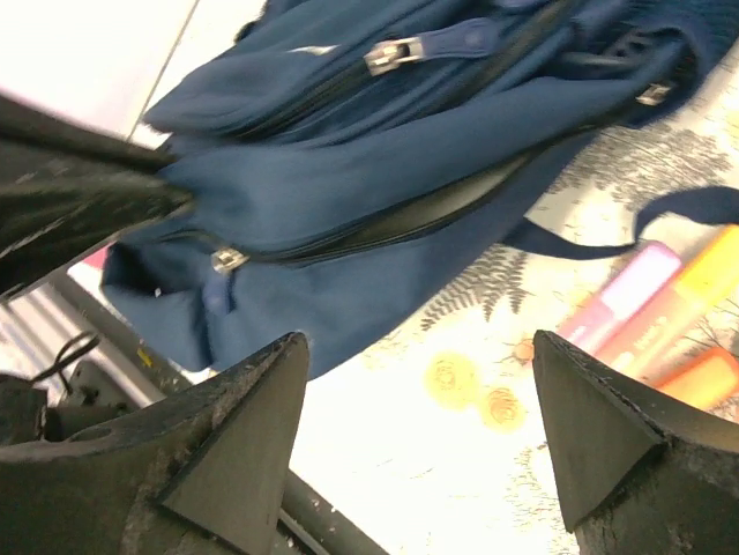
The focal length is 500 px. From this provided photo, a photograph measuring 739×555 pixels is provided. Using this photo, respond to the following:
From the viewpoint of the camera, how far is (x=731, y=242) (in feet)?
0.769

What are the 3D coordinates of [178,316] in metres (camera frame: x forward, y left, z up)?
(0.230, 0.084, -0.017)

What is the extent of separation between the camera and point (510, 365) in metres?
0.297

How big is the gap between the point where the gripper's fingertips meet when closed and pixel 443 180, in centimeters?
6.6

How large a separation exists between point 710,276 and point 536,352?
0.157m

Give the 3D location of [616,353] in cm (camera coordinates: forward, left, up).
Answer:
(25.7, -13.3, -4.1)

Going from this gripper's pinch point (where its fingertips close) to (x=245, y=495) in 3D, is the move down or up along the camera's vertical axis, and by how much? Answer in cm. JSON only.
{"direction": "down", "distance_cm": 2.4}

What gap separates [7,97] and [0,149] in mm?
23

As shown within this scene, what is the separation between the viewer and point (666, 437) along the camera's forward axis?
0.067 metres

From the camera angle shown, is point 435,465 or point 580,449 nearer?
point 580,449

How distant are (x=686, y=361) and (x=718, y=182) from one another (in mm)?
102

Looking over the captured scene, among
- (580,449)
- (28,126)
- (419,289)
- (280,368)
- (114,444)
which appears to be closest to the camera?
(114,444)

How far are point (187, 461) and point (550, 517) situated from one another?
25.0 centimetres

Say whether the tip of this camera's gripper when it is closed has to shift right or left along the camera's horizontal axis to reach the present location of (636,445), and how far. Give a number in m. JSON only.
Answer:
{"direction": "right", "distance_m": 0.027}

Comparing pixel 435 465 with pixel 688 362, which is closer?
pixel 688 362

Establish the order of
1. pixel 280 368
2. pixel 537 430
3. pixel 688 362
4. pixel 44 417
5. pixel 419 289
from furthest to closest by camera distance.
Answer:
pixel 44 417, pixel 537 430, pixel 688 362, pixel 419 289, pixel 280 368

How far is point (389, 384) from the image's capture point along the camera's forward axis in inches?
13.39

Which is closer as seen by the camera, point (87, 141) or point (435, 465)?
point (87, 141)

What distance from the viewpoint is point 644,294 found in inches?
10.04

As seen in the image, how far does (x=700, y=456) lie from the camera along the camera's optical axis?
0.057 metres

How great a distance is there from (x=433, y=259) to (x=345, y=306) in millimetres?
41

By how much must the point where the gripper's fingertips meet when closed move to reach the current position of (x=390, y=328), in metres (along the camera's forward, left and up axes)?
(0.067, 0.005, -0.002)

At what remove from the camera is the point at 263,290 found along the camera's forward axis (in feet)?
0.692

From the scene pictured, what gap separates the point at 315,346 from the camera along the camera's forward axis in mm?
217

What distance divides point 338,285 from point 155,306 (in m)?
0.091

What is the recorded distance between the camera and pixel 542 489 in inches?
10.69

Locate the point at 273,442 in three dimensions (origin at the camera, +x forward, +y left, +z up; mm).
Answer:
(120, 22, -39)
